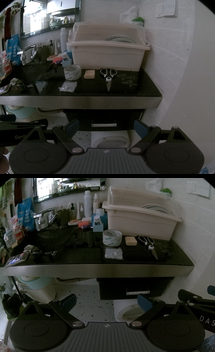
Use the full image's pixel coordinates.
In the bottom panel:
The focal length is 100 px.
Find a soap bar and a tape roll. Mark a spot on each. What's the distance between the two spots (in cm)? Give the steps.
Soap bar: at (130, 241), depth ≈ 40.0 cm
Tape roll: at (112, 237), depth ≈ 37.0 cm
Difference across the image ≈ 8.0 cm
Depth difference = 40.0 - 37.0 = 3.0 cm
Total distance = sqrt(difference across the image^2 + depth difference^2) = sqrt(8.0^2 + 3.0^2) = 8.5 cm
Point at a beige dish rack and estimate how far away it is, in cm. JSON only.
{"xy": [139, 218], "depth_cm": 39.6}
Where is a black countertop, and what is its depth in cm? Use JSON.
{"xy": [83, 257], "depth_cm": 34.4}
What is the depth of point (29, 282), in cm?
56.8
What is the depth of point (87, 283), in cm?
116.7
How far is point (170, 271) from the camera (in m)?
0.353
